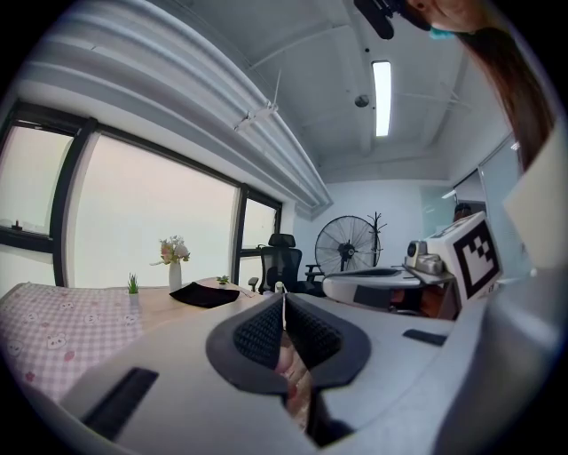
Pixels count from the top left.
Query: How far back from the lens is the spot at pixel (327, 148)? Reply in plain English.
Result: In camera coordinates, the spot at pixel (327, 148) has a depth of 292 centimetres.
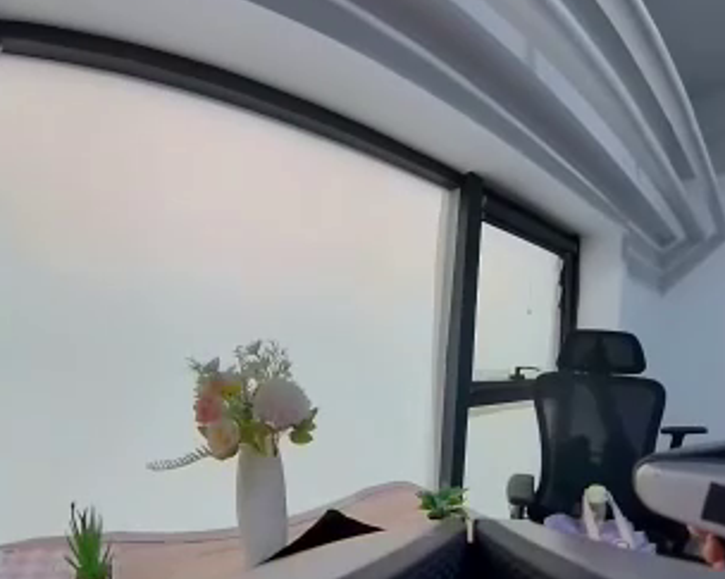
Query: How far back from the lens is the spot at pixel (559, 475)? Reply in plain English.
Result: In camera coordinates, the spot at pixel (559, 475) has a depth of 106 centimetres.
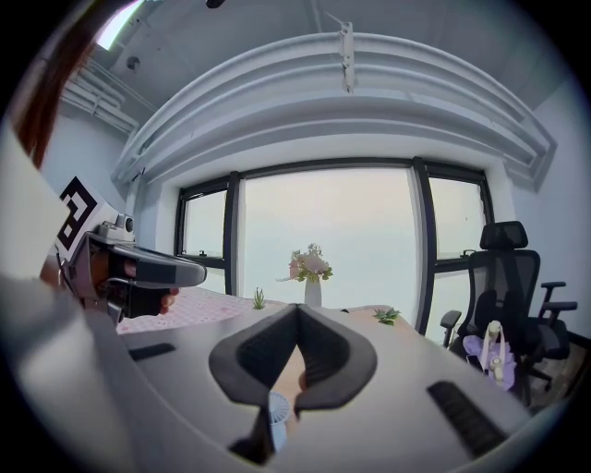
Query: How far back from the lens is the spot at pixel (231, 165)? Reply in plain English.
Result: In camera coordinates, the spot at pixel (231, 165) has a depth of 114 centimetres.
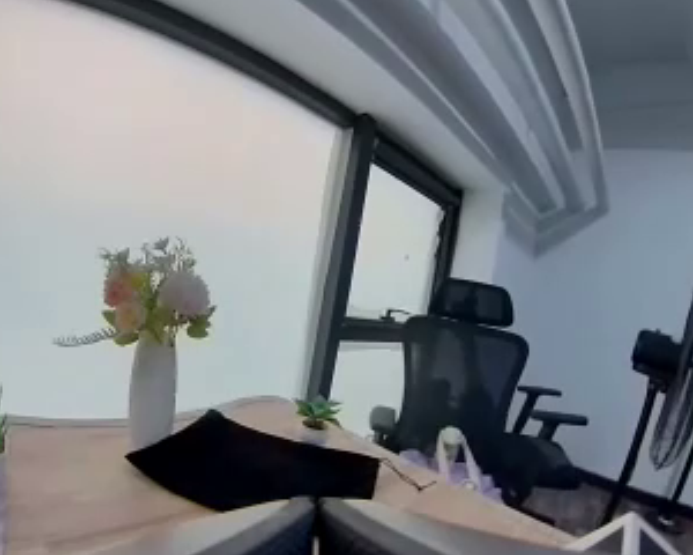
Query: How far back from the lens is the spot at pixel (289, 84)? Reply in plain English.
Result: In camera coordinates, the spot at pixel (289, 84) has a depth of 118 centimetres.
